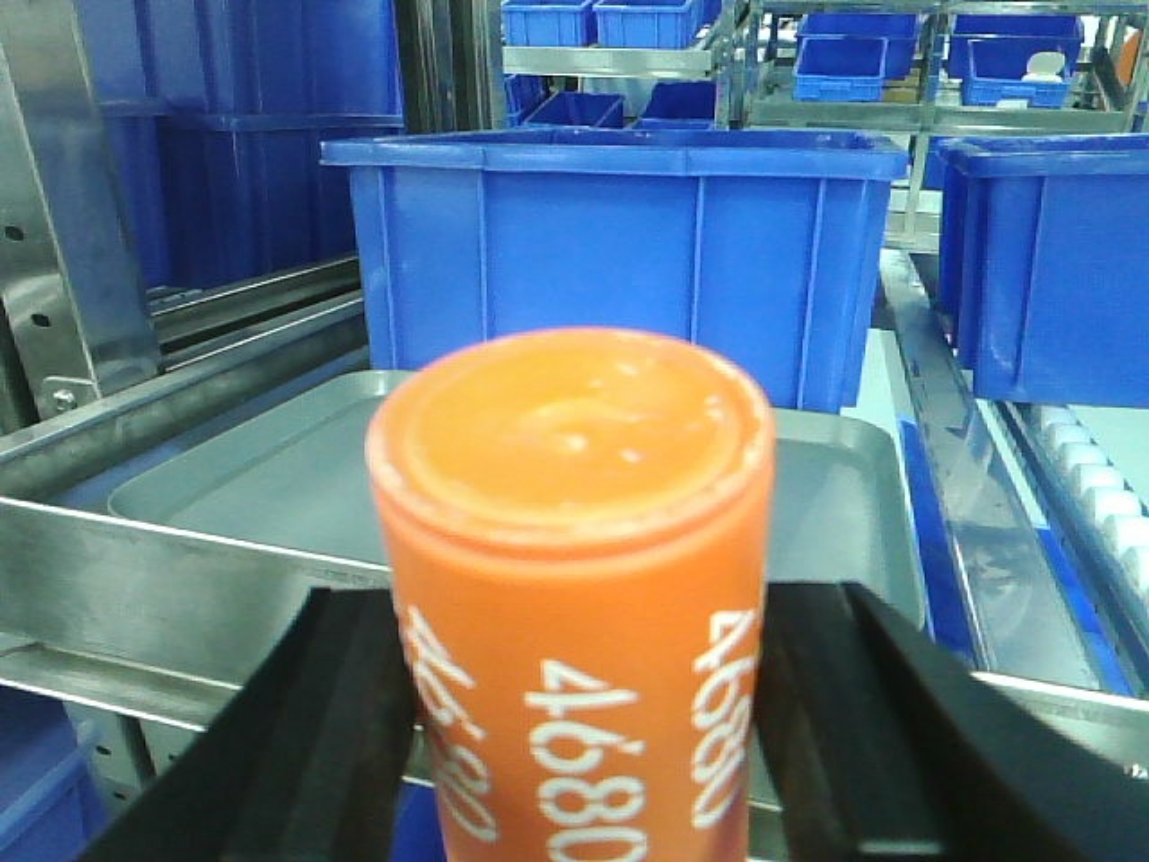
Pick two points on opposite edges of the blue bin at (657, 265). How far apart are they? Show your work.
True span ~ 32.8 cm
Edges: (357, 253), (877, 274)
Span in pixels = sqrt((877 - 357)**2 + (274 - 253)**2) = 520 px
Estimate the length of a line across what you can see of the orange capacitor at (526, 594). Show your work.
True span ~ 4.0 cm
Edges: (392, 594), (763, 594)
Span in pixels = 763 - 392 = 371 px
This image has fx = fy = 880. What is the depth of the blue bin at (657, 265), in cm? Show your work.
Distance = focal length * true span / span in pixels = 880 * 32.8 / 520 = 55.5 cm
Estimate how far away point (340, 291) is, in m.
0.93
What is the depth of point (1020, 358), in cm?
61.8
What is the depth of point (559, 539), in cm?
8.0
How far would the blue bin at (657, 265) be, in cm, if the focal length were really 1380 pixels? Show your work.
Distance = focal length * true span / span in pixels = 1380 * 32.8 / 520 = 87.0 cm
